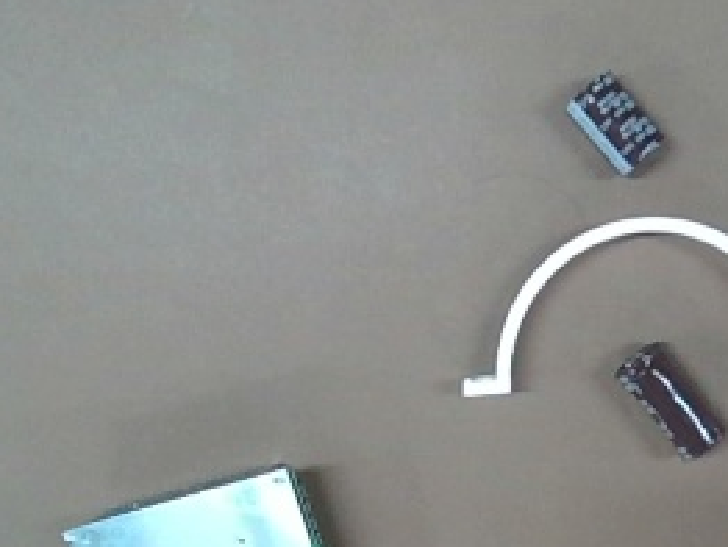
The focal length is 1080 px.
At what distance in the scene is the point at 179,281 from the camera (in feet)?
2.042

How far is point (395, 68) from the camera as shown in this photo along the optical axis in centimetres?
59.3

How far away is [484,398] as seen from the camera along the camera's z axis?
59.0 centimetres

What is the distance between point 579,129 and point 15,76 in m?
0.305

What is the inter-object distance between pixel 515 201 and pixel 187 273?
18.5 cm

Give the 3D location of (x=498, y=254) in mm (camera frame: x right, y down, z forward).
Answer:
(73, -10, 585)

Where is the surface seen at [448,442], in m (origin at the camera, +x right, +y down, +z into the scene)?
(0.047, 0.094, 0.595)

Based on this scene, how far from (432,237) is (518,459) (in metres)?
0.131

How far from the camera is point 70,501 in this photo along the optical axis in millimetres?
641

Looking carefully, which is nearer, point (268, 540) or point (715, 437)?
point (715, 437)

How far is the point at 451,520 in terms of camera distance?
1.956 feet

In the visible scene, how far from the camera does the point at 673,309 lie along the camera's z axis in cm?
56.6

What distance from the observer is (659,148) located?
0.564 metres

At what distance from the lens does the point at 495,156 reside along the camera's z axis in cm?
58.4

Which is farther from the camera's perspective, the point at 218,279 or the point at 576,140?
the point at 218,279

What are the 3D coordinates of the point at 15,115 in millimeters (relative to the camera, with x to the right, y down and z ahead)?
(-184, -83, 637)

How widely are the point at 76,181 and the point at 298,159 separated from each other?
0.124 m

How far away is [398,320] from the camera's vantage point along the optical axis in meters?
0.598

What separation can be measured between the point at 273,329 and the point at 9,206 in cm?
15.9

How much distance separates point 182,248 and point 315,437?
12.6 centimetres
